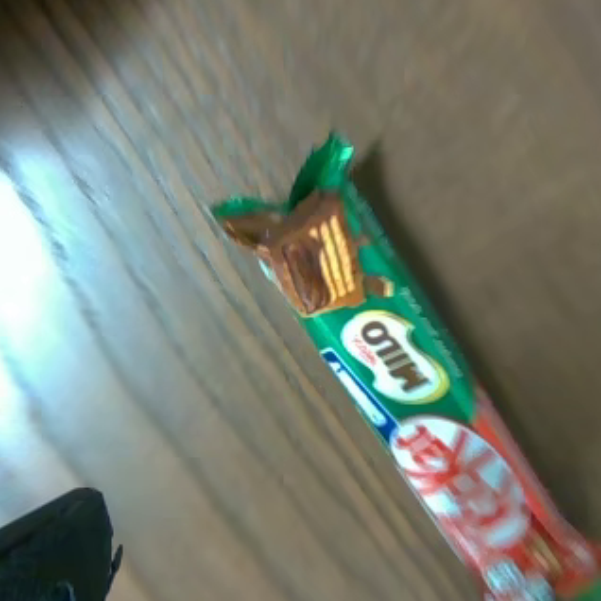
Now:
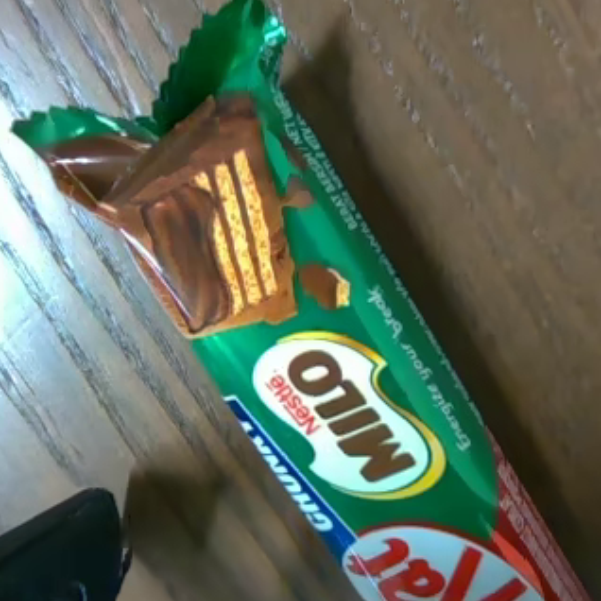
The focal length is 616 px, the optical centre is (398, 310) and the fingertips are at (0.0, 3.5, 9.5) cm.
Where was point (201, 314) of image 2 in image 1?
[313, 303]
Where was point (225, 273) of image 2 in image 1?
[327, 281]
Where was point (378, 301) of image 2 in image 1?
[407, 294]
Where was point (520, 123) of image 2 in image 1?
[481, 195]
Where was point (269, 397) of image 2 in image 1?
[350, 347]
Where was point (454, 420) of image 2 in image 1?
[452, 360]
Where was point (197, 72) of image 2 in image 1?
[308, 178]
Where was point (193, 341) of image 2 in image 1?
[308, 318]
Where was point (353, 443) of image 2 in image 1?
[397, 372]
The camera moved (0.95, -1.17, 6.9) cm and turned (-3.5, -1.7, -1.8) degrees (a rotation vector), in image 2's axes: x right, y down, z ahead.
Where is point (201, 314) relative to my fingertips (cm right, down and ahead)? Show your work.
Same point in image 1: (313, 303)
Lens distortion: small
With the camera's turn undone = (313, 303) rotated by (3.5, 1.7, 1.8) degrees = (332, 263)
Parallax in x = 332 − 201 = 131 px
Pixels from centre = 332 − 398 = -66 px
Depth = (focal length × move right − pixels from centre × move ahead) / parallax = (616 × 0.95 − (-66) × 6.9) / 131 = (585.2 − (-455.4)) / 131 = 1040.6 / 131 = 7.9 cm
Right of the camera = (x − centre x) × depth / focal length = (201 − 398) × 7.9 / 616 = -2.5 cm
Down from the camera = (y − centre y) × depth / focal length = (314 − 310) × 7.9 / 616 = 0.1 cm
Offset = (right, down, depth) − fingertips = (-2.5, 0.1, 7.9) − (0.0, 3.5, 9.5) = (-2.5, -3.4, -1.6) cm
Between the fingers? no
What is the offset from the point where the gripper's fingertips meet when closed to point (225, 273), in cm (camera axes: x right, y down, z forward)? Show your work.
Same point in image 1: (327, 281)
Lens distortion: small
With the camera's turn undone = (327, 281) rotated by (3.5, 1.7, 1.8) degrees = (347, 241)
Parallax in x = 347 − 225 = 122 px
Pixels from centre = 347 − 398 = -51 px
Depth = (focal length × move right − pixels from centre × move ahead) / parallax = (616 × 0.95 − (-51) × 6.9) / 122 = (585.2 − (-351.9)) / 122 = 937.1 / 122 = 7.7 cm
Right of the camera = (x − centre x) × depth / focal length = (225 − 398) × 7.7 / 616 = -2.2 cm
Down from the camera = (y − centre y) × depth / focal length = (273 − 310) × 7.7 / 616 = -0.5 cm
Offset = (right, down, depth) − fingertips = (-2.2, -0.5, 7.7) − (0.0, 3.5, 9.5) = (-2.2, -4.0, -1.8) cm
Between the fingers? no
